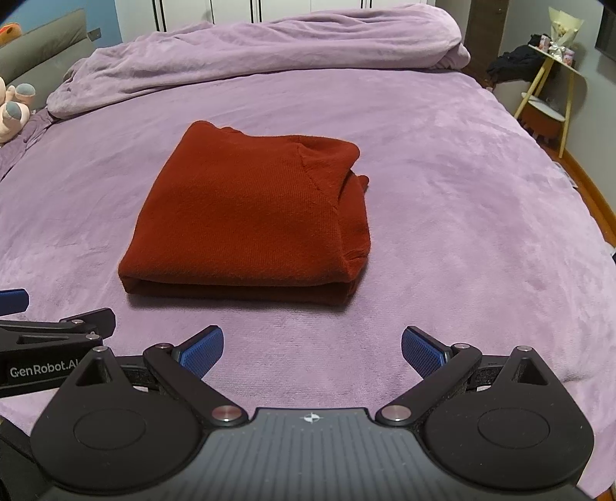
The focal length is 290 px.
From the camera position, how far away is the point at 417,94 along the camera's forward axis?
536mm

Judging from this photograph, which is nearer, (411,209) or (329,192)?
(329,192)

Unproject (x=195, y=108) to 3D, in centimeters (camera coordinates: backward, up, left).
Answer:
(-52.5, 33.0, 25.1)

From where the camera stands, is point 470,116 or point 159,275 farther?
point 470,116

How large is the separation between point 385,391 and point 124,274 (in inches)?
9.89

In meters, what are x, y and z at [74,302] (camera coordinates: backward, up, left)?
(-0.243, -0.047, 0.269)

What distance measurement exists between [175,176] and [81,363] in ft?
0.798

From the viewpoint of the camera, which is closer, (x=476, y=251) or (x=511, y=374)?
(x=511, y=374)

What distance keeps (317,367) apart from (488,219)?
257 millimetres

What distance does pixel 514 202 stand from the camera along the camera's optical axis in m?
0.311

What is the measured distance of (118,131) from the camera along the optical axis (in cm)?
50.5

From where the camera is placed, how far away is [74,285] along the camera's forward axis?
257 mm

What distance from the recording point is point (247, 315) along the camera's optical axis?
0.238 m

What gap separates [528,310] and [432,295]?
10.2cm

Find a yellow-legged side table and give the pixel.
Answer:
(568, 109)

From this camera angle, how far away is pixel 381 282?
0.829ft

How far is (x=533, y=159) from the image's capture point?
1.280ft

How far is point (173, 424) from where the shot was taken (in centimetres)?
4.9
